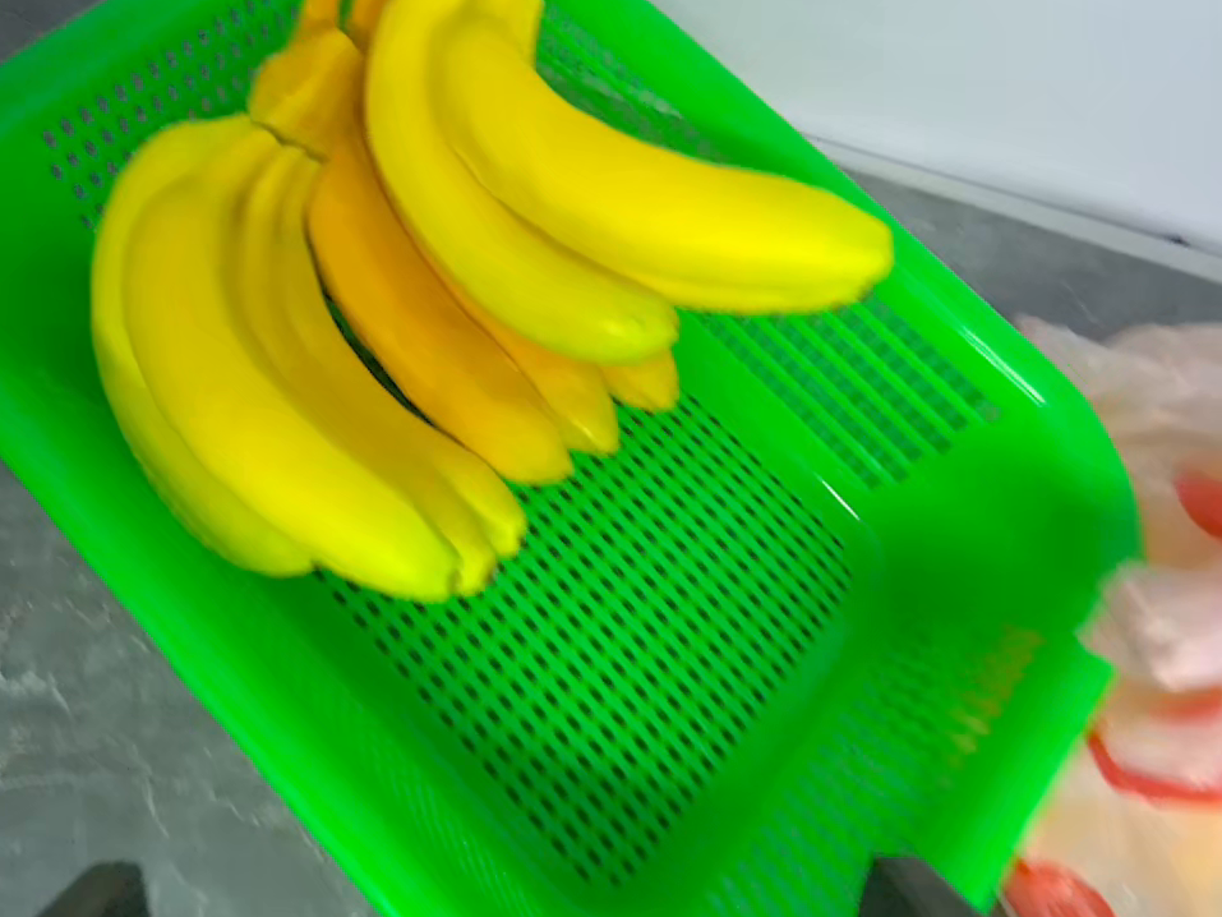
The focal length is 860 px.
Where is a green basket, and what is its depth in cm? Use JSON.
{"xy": [769, 674], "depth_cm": 34.4}
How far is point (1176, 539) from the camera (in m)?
0.274
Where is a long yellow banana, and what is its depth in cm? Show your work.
Location: (249, 434)
Endpoints: (180, 186), (349, 579)
Apparent size = sqrt((349 - 180)^2 + (579 - 186)^2) = 428 px
True size ≈ 13.6 cm
Depth = focal length * true size / apparent size = 860 * 13.6 / 428 = 27.3 cm
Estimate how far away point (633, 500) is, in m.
0.363
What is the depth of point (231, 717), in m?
0.226
